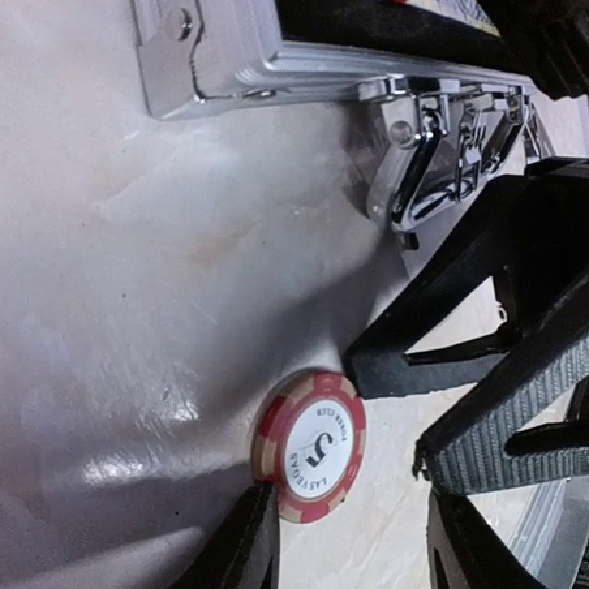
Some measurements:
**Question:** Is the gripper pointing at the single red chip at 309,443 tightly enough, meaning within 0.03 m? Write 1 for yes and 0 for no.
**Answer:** 1

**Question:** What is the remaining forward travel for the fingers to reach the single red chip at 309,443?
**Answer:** 0.015 m

